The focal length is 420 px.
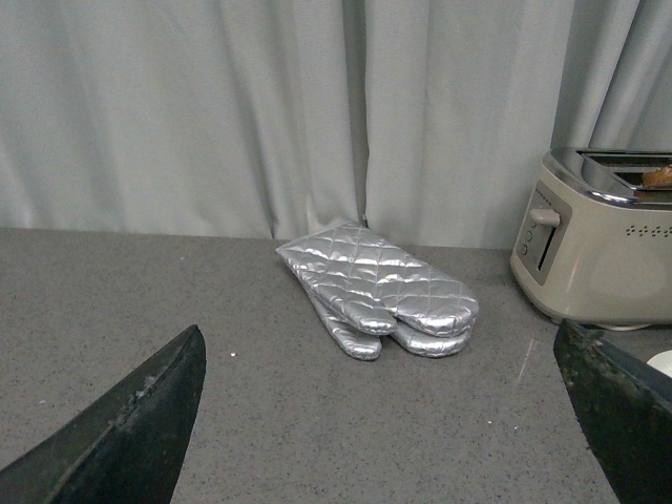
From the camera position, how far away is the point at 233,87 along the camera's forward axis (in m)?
0.570

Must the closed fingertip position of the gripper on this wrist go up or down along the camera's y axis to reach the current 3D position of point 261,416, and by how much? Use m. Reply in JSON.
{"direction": "down", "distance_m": 0.136}

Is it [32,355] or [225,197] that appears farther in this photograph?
[225,197]

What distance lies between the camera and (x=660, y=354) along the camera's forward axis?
48.1cm

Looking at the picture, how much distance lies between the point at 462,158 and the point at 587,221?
0.205 metres

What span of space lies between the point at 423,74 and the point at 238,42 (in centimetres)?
24.3

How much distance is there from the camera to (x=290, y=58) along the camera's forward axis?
21.60 inches

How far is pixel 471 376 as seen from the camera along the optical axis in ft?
1.513

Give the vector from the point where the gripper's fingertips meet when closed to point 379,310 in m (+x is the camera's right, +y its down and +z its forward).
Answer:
(0.041, 0.042, 0.389)

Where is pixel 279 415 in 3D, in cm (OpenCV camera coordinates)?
(-5.5, 15.4, 41.0)

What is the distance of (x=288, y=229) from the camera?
70.0cm

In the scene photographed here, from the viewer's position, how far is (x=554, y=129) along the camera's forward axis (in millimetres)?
583

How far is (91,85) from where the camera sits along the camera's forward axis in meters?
0.573

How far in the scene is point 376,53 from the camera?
1.708ft

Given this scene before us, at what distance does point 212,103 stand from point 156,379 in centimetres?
57.0

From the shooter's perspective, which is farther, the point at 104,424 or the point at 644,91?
the point at 644,91

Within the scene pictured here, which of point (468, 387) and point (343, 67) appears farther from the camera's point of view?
point (343, 67)

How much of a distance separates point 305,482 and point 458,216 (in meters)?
0.455

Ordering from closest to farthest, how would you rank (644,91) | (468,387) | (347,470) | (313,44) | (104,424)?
(104,424) < (347,470) < (468,387) < (313,44) < (644,91)

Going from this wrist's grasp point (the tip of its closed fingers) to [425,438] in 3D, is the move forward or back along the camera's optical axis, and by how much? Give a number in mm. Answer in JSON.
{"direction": "forward", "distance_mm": 290}

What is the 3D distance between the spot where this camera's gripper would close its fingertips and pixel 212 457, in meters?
0.334

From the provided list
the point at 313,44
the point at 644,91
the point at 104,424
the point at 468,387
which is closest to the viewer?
the point at 104,424

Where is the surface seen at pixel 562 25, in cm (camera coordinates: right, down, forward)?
(27.1, -27.9, 49.7)

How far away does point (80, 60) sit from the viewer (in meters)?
0.556

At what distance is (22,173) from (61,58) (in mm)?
205

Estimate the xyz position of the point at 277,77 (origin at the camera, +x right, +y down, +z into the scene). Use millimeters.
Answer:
(-79, -248, 571)

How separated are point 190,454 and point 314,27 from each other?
48.9 centimetres
